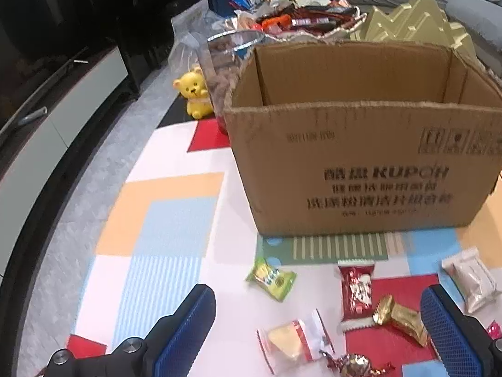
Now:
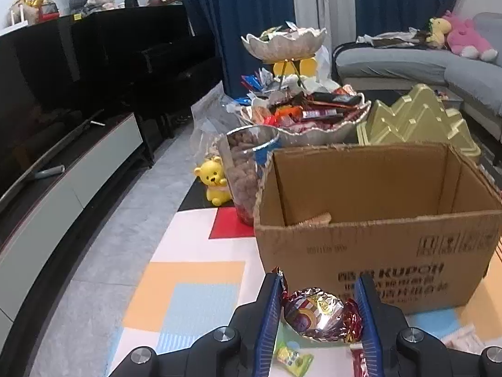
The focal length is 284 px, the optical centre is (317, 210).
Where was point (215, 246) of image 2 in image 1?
[193, 159]
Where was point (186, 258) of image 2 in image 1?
[162, 174]
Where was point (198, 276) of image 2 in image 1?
[174, 191]
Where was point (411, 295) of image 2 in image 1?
[409, 204]
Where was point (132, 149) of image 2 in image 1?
[117, 82]
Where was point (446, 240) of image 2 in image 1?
[453, 137]
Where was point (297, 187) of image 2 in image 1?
[281, 86]
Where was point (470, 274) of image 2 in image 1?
[476, 187]
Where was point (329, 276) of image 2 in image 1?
[313, 174]
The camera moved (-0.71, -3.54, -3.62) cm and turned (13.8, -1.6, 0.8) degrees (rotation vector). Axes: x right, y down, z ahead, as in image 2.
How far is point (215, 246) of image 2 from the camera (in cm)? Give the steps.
Match in image 1: (193, 159)
Lens distortion: too large to triangulate
Estimated depth ≈ 42.6 cm
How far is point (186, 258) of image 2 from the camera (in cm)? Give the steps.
Match in image 1: (162, 174)
Lens distortion: too large to triangulate
Estimated depth ≈ 40.8 cm
